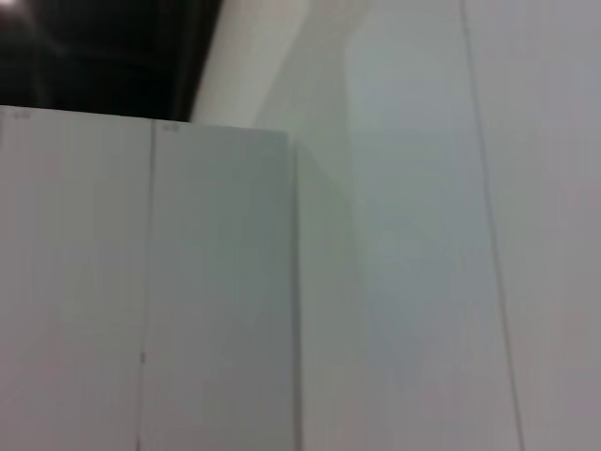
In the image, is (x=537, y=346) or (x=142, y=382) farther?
(x=142, y=382)

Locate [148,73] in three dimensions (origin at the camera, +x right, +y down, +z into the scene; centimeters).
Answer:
(-101.1, -98.3, 366.0)

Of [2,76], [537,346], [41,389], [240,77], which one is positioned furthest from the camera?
[2,76]

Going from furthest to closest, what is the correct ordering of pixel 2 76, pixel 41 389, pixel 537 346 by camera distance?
1. pixel 2 76
2. pixel 41 389
3. pixel 537 346

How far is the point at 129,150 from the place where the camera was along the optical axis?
4.580 feet

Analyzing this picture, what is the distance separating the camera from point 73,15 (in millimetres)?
3583

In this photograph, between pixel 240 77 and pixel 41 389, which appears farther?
pixel 240 77

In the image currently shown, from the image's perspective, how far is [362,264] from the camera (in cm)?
102.3

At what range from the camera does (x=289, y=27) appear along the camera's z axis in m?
1.537

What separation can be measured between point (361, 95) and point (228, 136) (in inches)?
19.47

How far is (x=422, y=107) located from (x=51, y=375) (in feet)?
3.180

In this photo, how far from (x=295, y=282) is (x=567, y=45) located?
3.018ft

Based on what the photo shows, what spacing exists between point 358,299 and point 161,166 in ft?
2.131

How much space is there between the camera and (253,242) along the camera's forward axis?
140.5cm

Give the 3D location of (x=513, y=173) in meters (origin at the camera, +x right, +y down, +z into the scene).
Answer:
(0.233, -0.061, 0.648)

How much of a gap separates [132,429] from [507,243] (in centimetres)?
95.2

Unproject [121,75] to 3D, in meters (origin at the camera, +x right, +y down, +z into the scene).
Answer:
(-1.172, -0.960, 3.621)

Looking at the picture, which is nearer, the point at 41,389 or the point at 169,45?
the point at 41,389

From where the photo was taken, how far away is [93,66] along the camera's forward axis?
11.762 ft

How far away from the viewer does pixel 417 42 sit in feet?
2.855

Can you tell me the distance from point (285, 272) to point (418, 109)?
0.654 m

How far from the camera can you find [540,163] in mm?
609

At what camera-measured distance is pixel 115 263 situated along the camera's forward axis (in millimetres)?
1327
